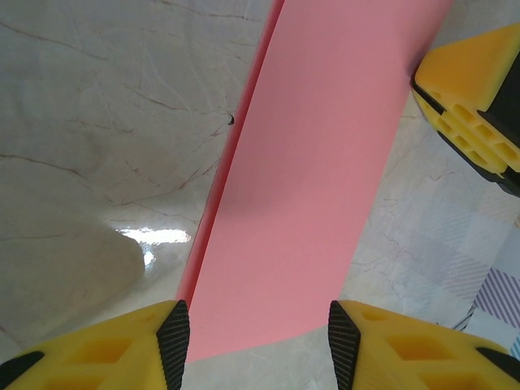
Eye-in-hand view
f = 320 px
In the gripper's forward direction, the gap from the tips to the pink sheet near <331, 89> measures 0.06 meters.
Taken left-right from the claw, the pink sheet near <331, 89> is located 0.03 meters right.
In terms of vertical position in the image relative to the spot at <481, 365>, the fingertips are further up.
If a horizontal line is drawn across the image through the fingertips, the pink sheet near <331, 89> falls above it.
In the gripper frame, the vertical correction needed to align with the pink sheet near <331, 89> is 0.06 meters up.
